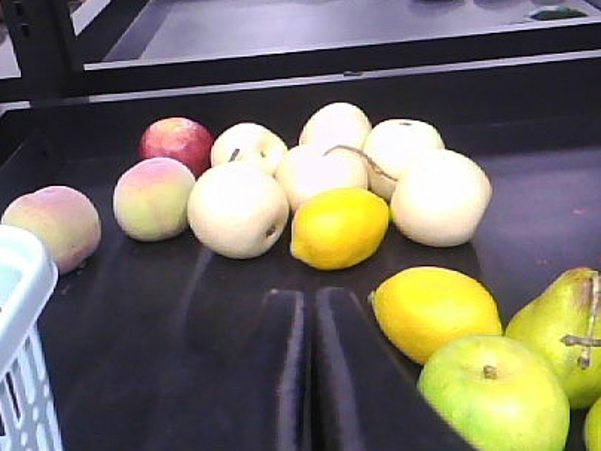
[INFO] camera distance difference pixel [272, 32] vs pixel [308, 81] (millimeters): 413
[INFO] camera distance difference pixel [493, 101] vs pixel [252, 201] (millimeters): 218
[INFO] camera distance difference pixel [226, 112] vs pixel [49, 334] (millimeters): 251
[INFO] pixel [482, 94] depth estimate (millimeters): 824
